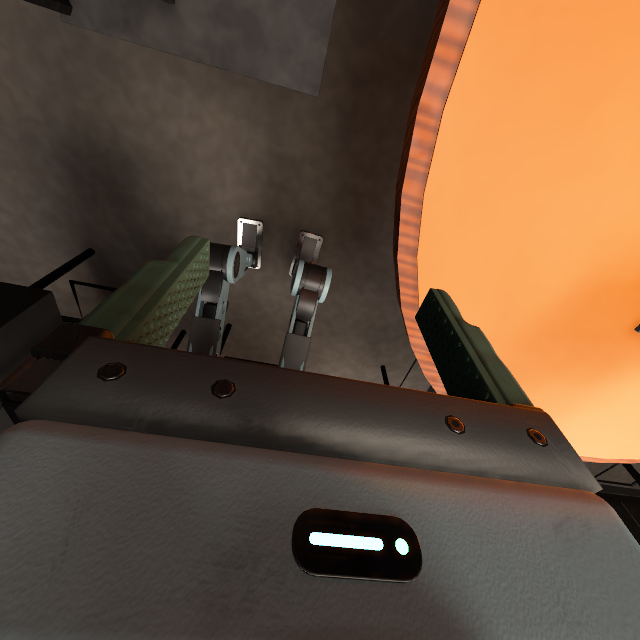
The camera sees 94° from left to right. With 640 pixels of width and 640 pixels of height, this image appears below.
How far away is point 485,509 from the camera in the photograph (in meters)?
0.05

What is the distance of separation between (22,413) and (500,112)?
0.42 meters

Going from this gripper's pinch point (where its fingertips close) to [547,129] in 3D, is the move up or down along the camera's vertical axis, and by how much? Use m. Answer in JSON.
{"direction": "up", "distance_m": 0.184}

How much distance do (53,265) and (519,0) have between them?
1.59 m

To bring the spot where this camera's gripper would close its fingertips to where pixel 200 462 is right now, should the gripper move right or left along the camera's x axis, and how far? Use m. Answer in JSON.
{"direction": "left", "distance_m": 0.019}

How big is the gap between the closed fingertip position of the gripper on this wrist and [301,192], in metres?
0.99

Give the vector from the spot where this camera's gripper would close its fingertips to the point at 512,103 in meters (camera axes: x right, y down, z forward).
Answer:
(0.197, -0.202, 0.151)

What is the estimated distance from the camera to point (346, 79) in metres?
0.85

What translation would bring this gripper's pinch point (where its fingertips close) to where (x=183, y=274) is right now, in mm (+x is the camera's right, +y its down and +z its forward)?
(-52, 3, -39)

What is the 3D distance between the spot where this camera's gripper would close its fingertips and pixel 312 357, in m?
1.38

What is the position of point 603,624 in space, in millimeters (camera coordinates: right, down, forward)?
(40, 43, 42)

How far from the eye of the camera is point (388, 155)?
0.97 meters

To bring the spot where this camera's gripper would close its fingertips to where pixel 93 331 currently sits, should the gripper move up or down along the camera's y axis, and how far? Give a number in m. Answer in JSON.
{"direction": "down", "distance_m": 0.023}

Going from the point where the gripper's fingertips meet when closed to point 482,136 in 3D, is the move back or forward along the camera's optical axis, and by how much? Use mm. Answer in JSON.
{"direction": "forward", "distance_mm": 168}

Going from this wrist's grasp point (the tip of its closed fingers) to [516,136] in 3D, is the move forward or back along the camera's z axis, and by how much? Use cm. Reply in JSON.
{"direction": "forward", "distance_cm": 16.8}

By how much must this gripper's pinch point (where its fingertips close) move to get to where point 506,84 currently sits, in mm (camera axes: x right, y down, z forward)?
(185, -214, 142)

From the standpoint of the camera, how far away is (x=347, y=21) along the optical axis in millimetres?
783

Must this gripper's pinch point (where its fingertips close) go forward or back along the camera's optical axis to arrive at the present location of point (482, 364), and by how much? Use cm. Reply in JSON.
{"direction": "back", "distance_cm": 4.2}

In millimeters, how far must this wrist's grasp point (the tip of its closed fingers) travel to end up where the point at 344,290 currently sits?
1134

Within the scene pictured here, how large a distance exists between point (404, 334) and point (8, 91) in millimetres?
1617
